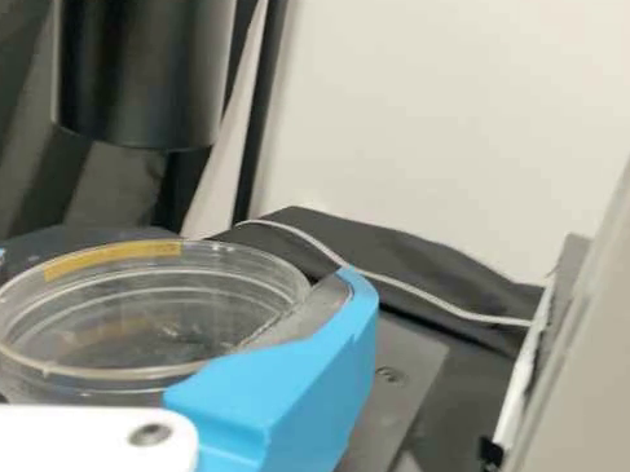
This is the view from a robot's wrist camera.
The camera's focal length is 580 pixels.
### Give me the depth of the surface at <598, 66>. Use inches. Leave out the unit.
33.4

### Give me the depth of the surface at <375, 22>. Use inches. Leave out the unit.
38.4

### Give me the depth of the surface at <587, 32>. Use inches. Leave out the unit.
33.2

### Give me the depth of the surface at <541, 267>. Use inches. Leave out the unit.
37.7

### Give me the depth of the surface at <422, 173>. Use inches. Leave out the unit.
39.6

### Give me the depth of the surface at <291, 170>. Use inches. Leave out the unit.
44.1

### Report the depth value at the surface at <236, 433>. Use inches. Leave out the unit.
2.7

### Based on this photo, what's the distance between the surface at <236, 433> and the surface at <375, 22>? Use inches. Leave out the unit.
39.0

